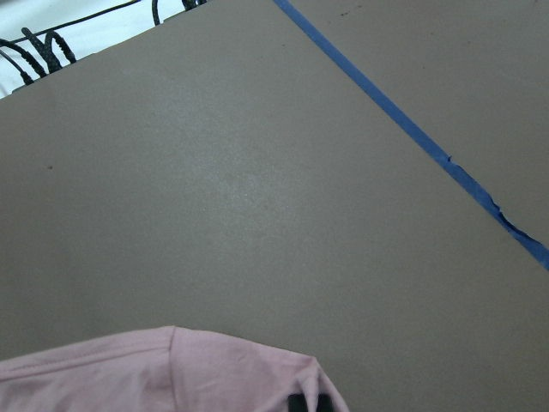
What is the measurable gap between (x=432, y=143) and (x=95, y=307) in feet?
0.76

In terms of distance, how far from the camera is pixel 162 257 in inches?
9.21

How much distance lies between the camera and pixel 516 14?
32.3cm

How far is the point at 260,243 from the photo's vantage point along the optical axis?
23.7 centimetres

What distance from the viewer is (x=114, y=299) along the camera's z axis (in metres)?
0.22

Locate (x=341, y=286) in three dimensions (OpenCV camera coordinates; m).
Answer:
(0.038, 0.046, 0.225)

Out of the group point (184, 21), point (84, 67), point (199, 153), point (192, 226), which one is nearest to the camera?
point (192, 226)

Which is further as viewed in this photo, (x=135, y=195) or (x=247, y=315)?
(x=135, y=195)

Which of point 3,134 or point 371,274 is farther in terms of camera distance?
point 3,134

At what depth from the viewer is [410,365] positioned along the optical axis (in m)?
0.21

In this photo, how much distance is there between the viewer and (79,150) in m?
0.27

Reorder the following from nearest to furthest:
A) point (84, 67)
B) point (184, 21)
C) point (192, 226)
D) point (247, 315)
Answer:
point (247, 315)
point (192, 226)
point (84, 67)
point (184, 21)

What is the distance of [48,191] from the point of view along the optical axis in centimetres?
25.5

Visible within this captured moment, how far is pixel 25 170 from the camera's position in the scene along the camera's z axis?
262 millimetres

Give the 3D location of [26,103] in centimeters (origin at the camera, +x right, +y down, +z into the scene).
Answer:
(-18.2, -7.4, 28.9)

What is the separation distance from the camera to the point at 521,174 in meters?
0.26

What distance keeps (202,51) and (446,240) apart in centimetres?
22.5

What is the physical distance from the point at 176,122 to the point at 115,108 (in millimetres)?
47

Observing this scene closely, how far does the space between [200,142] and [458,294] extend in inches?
7.31

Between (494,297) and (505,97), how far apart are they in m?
0.15

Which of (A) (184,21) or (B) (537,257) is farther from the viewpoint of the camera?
(A) (184,21)

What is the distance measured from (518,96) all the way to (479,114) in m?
0.04

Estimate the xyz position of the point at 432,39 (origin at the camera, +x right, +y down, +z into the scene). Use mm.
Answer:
(123, -130, 311)
